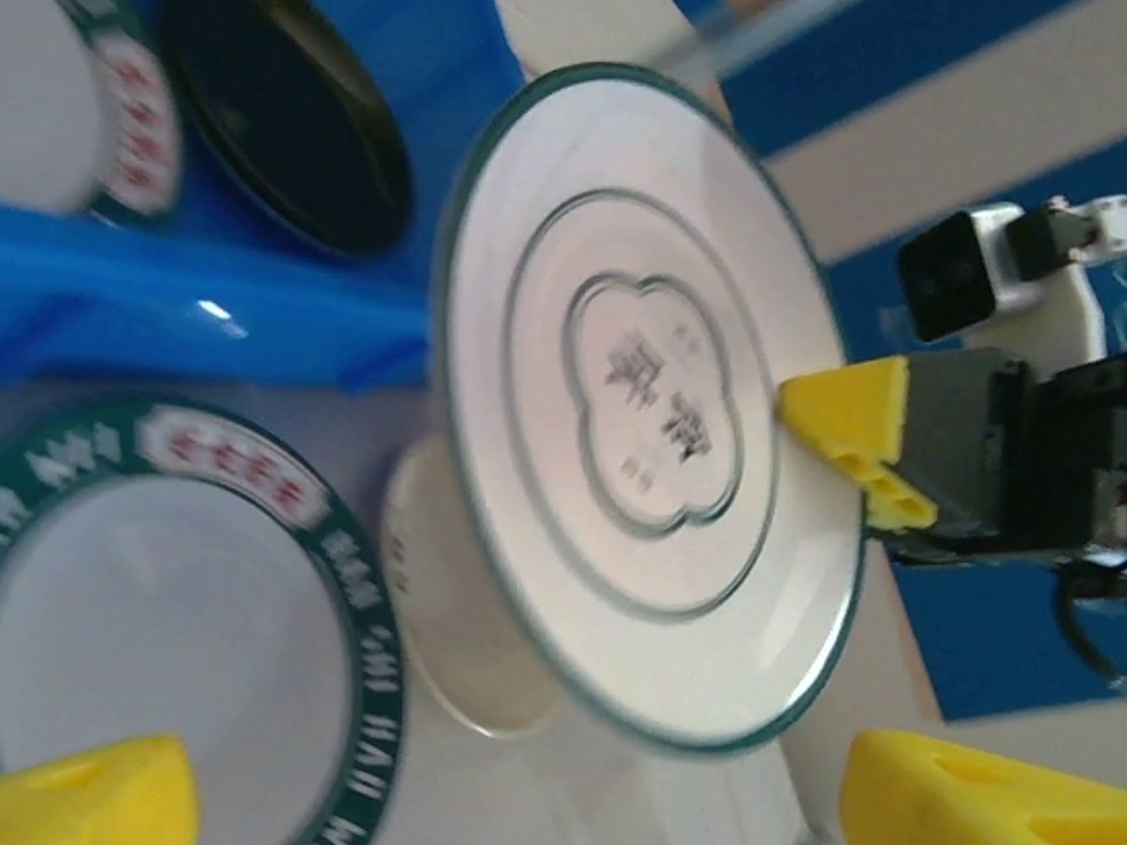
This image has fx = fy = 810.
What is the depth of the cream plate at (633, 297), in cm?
20.1
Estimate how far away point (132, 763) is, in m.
0.083
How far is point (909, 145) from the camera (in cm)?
69.1
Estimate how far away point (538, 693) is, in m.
0.409
